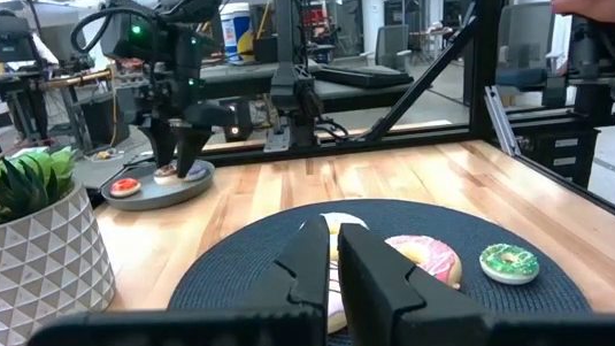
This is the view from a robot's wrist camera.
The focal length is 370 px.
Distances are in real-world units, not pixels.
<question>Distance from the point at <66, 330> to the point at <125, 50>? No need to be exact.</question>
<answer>Approximately 20 inches</answer>
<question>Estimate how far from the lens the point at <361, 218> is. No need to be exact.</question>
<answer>Approximately 17 inches</answer>
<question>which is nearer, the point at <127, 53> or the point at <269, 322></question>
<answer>The point at <269, 322></answer>
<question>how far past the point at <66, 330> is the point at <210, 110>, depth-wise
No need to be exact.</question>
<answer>Approximately 20 inches</answer>
